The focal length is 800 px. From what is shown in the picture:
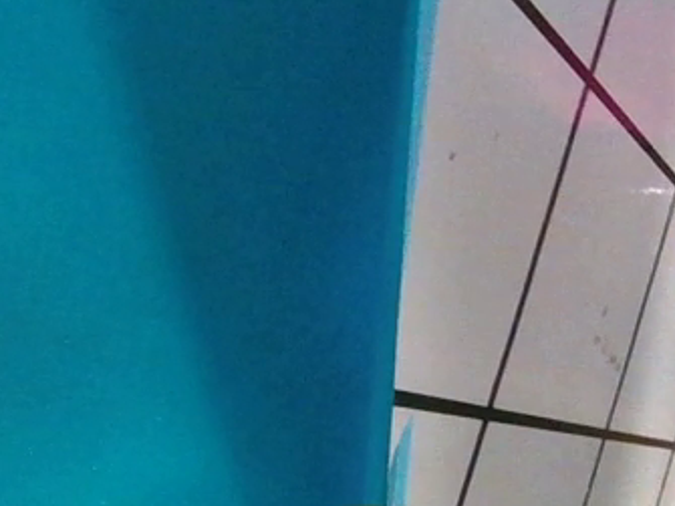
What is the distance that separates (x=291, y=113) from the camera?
0.139 metres

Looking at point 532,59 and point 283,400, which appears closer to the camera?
point 283,400

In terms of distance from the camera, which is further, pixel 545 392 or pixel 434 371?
pixel 545 392

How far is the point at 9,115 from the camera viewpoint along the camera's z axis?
104mm

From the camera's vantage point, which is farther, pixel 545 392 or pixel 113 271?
pixel 545 392

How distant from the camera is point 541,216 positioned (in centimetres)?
22.2

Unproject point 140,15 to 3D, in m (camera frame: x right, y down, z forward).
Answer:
(-0.028, -0.034, 0.115)

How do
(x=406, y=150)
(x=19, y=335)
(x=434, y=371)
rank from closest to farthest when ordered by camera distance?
(x=19, y=335) < (x=406, y=150) < (x=434, y=371)

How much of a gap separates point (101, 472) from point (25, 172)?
48 millimetres

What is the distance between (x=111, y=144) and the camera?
11.6 centimetres

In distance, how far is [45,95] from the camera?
0.107m

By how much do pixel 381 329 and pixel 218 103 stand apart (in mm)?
61

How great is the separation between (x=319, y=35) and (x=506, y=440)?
144 mm

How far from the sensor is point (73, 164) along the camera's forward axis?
0.368 ft

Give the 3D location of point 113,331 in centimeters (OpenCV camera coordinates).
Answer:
(-3.4, 1.2, 12.2)

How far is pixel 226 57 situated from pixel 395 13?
0.042 meters

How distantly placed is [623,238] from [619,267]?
0.033 feet

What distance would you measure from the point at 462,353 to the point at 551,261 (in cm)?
4.8

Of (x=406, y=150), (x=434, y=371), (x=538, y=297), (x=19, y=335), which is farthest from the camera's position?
(x=538, y=297)

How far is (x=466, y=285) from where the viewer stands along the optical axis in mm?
199

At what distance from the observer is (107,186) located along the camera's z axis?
11.7cm

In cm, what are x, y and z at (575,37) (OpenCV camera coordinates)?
(6.5, -5.9, 21.6)

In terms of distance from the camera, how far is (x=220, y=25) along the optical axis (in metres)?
0.125
